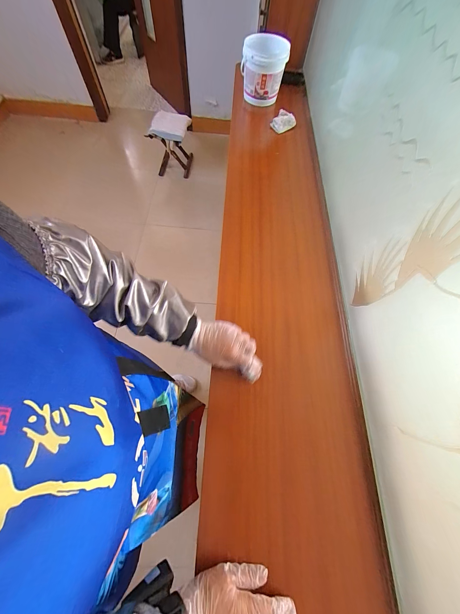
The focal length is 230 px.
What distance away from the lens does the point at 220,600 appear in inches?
12.29

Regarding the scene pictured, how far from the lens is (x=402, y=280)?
38.6cm

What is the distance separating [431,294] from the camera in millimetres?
337

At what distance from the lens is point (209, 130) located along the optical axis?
2.118 meters

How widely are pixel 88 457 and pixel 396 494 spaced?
506mm

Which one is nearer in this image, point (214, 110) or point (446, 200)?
point (446, 200)

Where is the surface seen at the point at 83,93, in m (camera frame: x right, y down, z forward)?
(-1.201, -1.743, 1.890)

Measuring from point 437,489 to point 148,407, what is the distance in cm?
45.8

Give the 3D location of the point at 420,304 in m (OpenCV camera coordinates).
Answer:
(0.294, -0.005, 0.355)

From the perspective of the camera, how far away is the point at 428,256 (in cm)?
34.0

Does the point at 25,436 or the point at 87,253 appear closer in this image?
the point at 25,436

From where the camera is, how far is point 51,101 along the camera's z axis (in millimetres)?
1922

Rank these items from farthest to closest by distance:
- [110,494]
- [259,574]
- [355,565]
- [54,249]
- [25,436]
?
[355,565]
[259,574]
[54,249]
[110,494]
[25,436]

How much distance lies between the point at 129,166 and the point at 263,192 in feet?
5.921

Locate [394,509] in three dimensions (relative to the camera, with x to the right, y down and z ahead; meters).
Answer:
(0.286, 0.353, 0.402)

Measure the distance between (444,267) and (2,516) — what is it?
1.584 feet

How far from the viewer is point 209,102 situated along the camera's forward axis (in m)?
1.982

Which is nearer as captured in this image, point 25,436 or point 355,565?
point 25,436

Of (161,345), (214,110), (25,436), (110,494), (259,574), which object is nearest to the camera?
(25,436)

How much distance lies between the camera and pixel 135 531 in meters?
0.308

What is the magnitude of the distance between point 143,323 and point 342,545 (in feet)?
1.881

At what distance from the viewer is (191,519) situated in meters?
0.926

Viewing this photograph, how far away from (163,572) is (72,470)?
338mm
